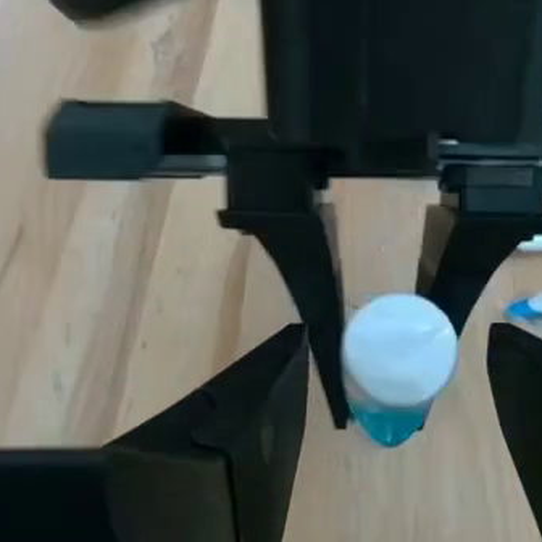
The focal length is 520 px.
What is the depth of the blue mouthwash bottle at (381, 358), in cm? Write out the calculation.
Actual size ≈ 2.2 cm
Endpoints: (344, 337), (439, 392)
Apparent size = √((439 − 344)² + (392 − 337)²) = 110 px
Distance from the camera = focal length × actual size / apparent size = 520 × 2.2 / 110 = 10.4 cm
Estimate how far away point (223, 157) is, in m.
0.151
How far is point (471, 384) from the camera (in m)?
0.248
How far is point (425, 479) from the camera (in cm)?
22.6
